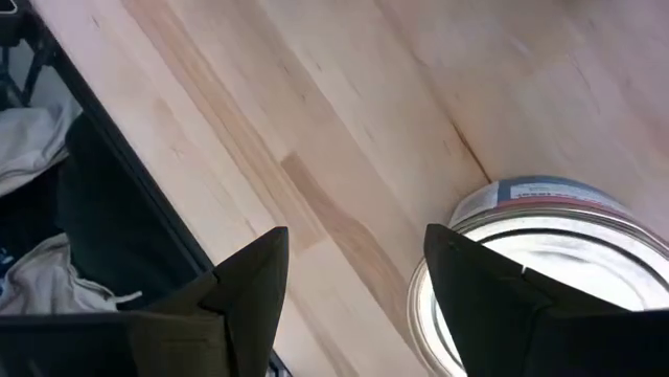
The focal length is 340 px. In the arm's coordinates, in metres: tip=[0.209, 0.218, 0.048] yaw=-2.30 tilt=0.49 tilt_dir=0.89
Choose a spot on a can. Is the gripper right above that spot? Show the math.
Can: at (541, 219)
Spot straight below the gripper: (414, 185)
Offset right in the image ≈ 0.047 m
Offset up in the image ≈ 0.014 m (measured in the arm's xy plane; from this camera angle, the point appears below the landing spot)
Image right, in the arm's axes = (cos(yaw), sin(yaw)) = (cos(-2.30), sin(-2.30)) = (-0.666, -0.746)
Image up, in the arm's axes = (-sin(yaw), cos(yaw)) = (0.746, -0.666)
Move = offset right × image right + offset up × image up = 0.047 × (-0.666, -0.746) + 0.014 × (0.746, -0.666) = (-0.021, -0.044) m
Goal = tip + move = (0.209, 0.218) + (-0.021, -0.044) = (0.188, 0.174) m
Length of the move = √((-0.021)² + (-0.044)²) = 0.049 m
Lined up (within 0.02 m)? 0.049 ≥ 0.02, so no
